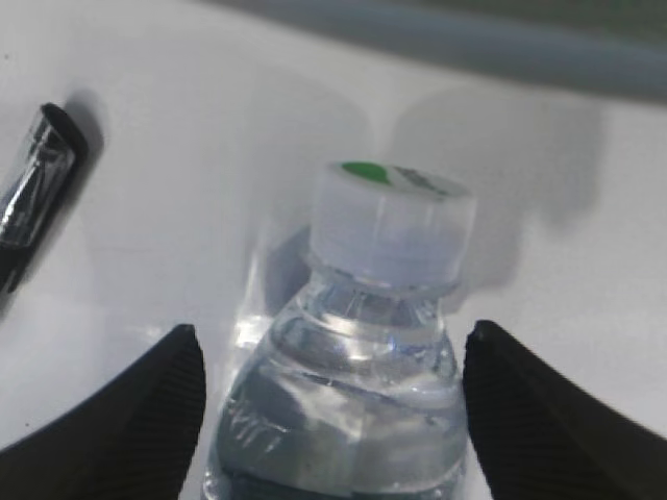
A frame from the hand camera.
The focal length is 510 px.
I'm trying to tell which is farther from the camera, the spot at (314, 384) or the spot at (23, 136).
spot at (23, 136)
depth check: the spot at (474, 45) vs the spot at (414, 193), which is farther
spot at (474, 45)
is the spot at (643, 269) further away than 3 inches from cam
yes
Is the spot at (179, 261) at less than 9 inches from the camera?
yes
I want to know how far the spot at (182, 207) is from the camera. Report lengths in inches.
5.3
